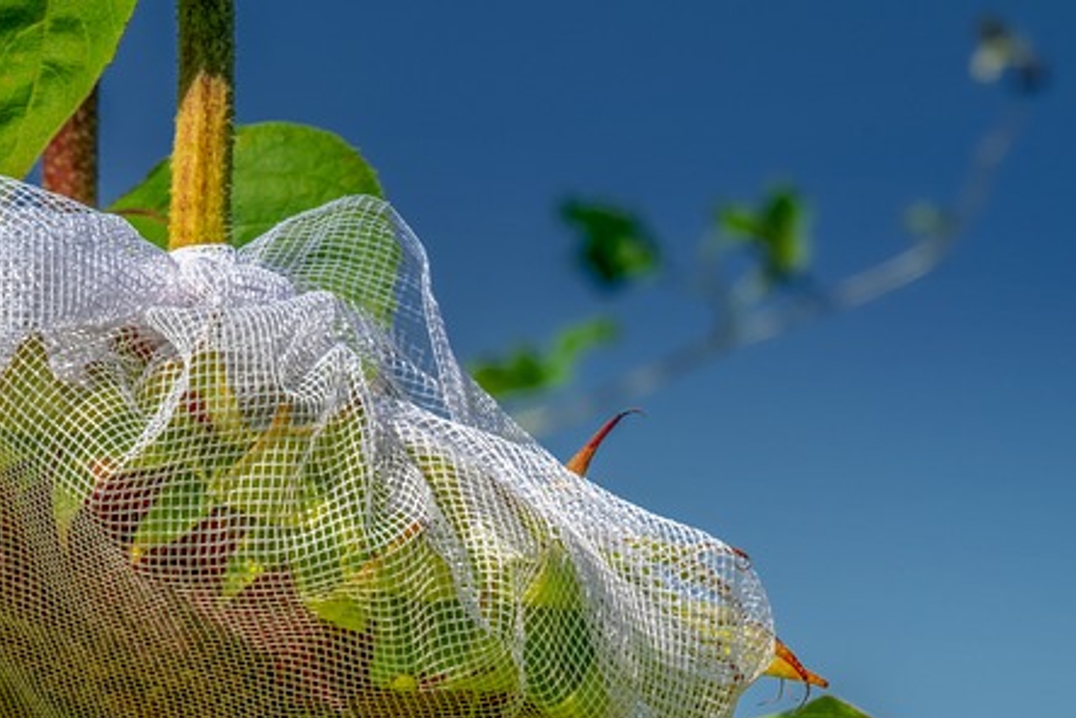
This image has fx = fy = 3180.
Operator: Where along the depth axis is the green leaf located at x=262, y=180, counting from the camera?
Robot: 834mm
